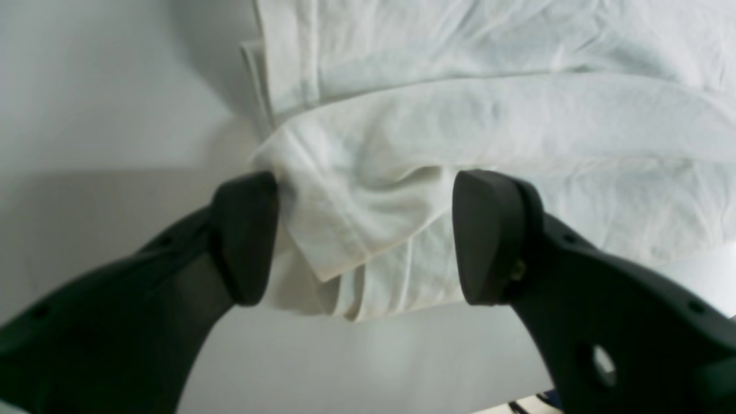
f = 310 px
pixel (428, 319) depth estimate	17.3 cm
pixel (514, 217) vs pixel (336, 326) farther	pixel (336, 326)
Distance (pixel (336, 326), pixel (514, 217))	11.4 cm
